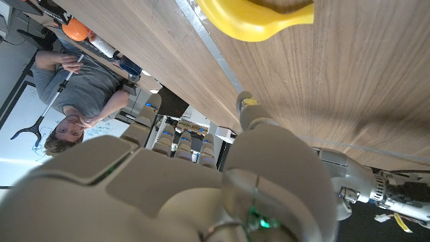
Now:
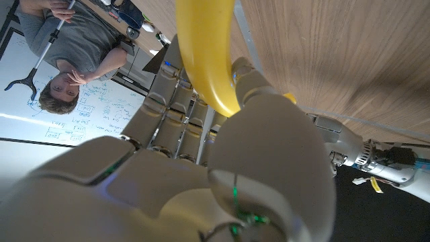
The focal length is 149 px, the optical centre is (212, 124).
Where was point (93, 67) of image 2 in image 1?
[97, 110]
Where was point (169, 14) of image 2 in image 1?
[162, 66]
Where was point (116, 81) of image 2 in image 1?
[119, 119]
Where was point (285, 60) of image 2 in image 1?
[273, 99]
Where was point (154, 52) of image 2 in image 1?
[155, 91]
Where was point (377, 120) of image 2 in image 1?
[378, 147]
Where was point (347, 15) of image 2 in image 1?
[321, 63]
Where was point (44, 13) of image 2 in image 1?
[56, 67]
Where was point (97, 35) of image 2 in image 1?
[102, 81]
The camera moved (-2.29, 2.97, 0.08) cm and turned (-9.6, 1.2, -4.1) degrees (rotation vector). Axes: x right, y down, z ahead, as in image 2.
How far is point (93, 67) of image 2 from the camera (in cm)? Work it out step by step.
Match in image 1: (97, 110)
Lens distortion: small, but non-square pixels can throw off triangulation
Depth ≈ 110.6 cm
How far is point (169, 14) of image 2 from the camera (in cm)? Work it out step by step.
Match in image 1: (162, 66)
Lens distortion: small, but non-square pixels can throw off triangulation
Depth ≈ 33.8 cm
